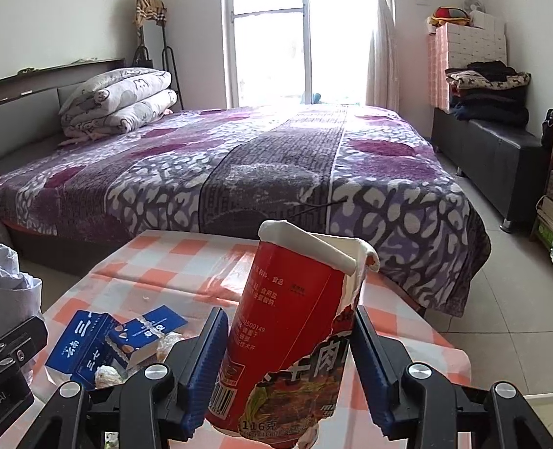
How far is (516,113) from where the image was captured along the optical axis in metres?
1.252

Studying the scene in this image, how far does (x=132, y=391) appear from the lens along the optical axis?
2.50 inches

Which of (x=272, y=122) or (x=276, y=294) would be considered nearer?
(x=276, y=294)

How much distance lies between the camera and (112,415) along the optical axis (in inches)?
2.37

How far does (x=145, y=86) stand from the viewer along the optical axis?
161.7 cm

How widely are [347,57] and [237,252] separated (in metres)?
2.319

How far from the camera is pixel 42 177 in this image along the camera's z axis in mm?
886

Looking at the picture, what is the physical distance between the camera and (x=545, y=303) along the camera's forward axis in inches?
24.80

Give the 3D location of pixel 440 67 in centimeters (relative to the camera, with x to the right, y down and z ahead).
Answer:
(111.0, -110.6, 166.1)

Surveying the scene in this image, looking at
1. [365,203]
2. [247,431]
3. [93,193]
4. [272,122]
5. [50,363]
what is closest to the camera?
[247,431]

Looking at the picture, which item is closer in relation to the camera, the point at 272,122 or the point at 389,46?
the point at 272,122

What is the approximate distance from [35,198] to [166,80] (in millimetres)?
1368

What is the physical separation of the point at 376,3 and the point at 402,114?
38.15 inches

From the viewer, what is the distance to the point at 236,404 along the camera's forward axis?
0.097 meters

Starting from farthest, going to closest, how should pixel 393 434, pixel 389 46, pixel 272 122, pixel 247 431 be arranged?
pixel 389 46 > pixel 272 122 > pixel 247 431 > pixel 393 434

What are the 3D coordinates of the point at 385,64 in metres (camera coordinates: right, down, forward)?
(0.823, -1.250, 1.996)

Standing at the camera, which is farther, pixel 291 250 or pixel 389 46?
pixel 389 46

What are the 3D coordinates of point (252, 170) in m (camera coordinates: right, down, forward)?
(-0.052, -0.115, 0.633)

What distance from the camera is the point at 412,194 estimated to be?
51.1cm

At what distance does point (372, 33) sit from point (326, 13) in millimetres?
442

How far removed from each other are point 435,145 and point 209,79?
79.82 inches

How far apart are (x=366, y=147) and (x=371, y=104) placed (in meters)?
1.656

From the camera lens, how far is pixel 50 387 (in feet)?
0.863
